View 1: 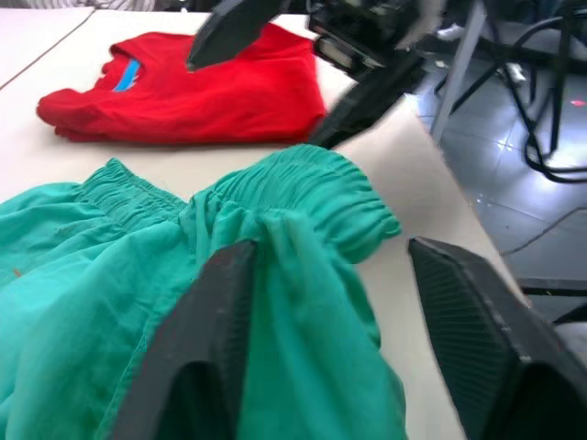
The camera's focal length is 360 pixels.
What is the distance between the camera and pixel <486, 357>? 6.3 cm
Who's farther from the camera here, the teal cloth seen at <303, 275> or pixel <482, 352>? the teal cloth seen at <303, 275>
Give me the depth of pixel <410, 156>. 27.6 cm
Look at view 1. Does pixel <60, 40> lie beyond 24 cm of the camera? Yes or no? yes
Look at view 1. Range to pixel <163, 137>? 27.9 cm
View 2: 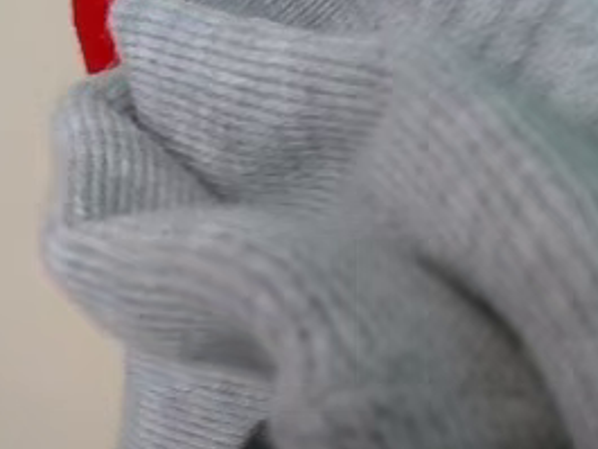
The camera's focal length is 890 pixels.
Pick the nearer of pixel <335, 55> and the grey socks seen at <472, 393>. the grey socks seen at <472, 393>
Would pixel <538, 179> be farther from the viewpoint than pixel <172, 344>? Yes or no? no
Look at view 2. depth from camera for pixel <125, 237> 8.3 cm
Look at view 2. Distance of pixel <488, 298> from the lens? 6.0 cm
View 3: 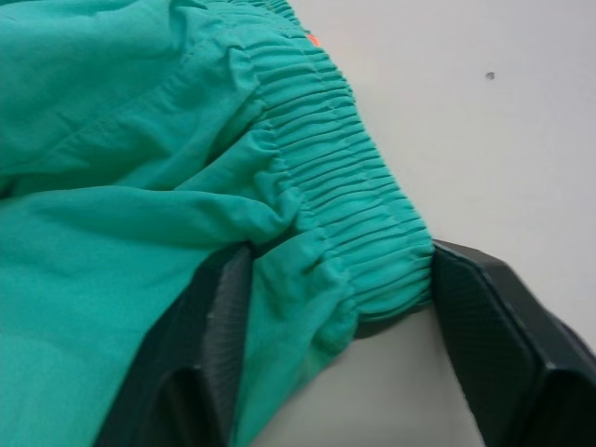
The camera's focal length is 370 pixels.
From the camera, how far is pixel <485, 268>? 7.1 cm
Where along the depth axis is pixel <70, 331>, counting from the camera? 8.9 cm
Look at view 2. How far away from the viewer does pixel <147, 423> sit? 9.4 cm
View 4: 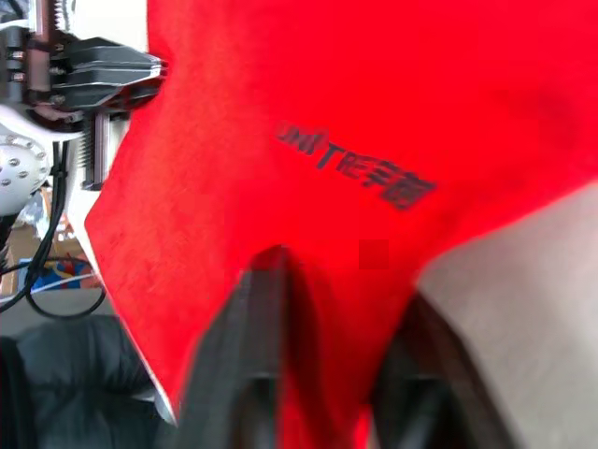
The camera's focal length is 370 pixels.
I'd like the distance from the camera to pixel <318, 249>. 8.6 cm
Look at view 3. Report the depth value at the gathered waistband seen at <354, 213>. 8.9 cm
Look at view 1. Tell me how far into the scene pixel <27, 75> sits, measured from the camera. 38.1 cm
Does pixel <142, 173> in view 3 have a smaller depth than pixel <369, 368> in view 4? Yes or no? no
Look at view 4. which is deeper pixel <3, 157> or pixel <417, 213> pixel <3, 157>
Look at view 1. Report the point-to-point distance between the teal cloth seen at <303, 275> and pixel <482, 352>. 4.5 cm
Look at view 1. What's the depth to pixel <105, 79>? 34.9 cm
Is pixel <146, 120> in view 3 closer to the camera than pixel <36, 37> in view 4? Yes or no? yes
